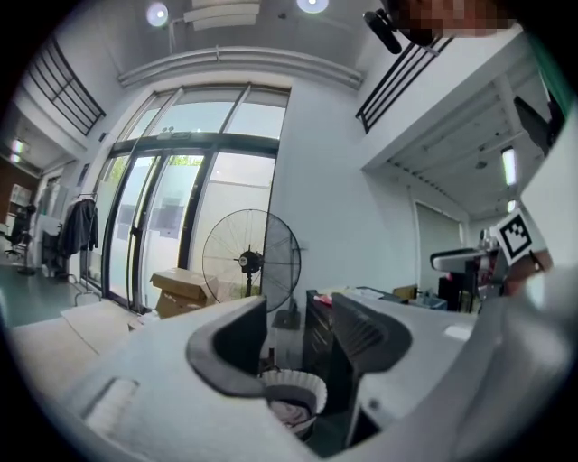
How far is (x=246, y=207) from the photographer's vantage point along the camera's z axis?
5.369 feet

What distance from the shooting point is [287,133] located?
5.209 feet

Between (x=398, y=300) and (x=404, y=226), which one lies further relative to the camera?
(x=404, y=226)

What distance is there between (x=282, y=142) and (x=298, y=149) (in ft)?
0.740

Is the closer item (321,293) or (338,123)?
(321,293)

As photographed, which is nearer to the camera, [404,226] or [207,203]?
[207,203]

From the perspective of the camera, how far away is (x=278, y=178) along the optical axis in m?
1.447

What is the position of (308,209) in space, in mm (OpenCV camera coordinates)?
(153, -205, 1463)

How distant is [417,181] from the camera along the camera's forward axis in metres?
2.040

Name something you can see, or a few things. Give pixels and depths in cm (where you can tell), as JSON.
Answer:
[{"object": "pedestal fan", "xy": [251, 262], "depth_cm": 95.7}, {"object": "laundry basket", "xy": [312, 386]}]

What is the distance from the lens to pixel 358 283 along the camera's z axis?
1.446m

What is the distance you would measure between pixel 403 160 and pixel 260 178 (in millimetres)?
2256

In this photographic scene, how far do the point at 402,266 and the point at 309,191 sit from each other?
1752 millimetres

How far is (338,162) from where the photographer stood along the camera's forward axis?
1.684 m

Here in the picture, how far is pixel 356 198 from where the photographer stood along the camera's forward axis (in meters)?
1.652

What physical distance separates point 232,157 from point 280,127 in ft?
3.118

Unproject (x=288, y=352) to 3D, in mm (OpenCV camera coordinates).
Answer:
(-52, 1108, 966)

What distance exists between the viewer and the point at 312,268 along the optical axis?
53.47 inches
